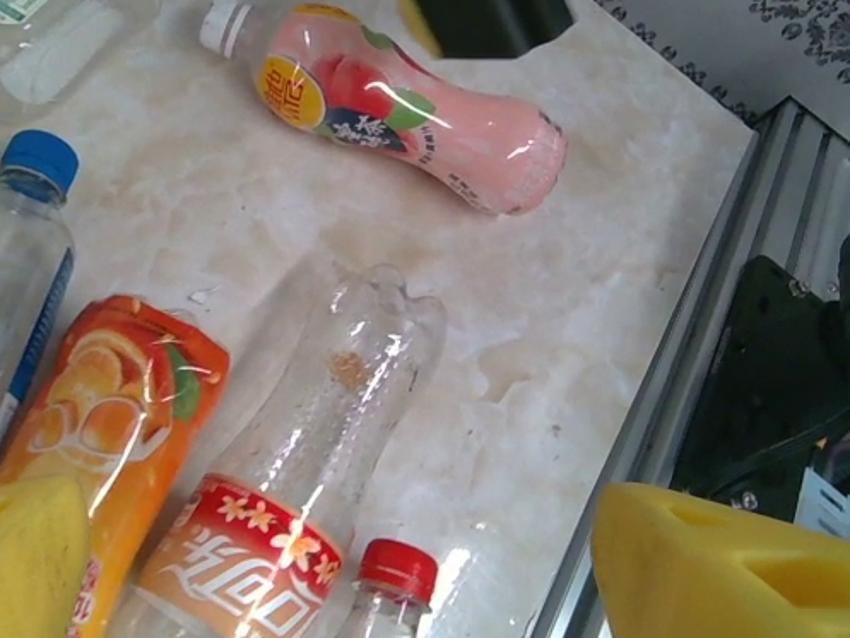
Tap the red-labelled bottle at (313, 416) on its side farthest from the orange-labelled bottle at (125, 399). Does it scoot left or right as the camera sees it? left
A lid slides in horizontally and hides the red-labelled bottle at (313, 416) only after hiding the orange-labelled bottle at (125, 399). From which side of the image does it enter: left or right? left
